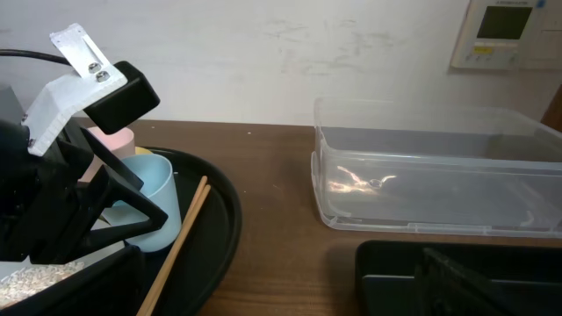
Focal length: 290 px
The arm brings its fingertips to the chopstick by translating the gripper 10.8 centimeters left, 13.7 centimeters down and 9.4 centimeters forward.
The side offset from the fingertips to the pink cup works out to 19.9 centimeters left.
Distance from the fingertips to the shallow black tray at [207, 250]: 23.4 centimeters.
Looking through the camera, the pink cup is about 34.8 centimeters away.
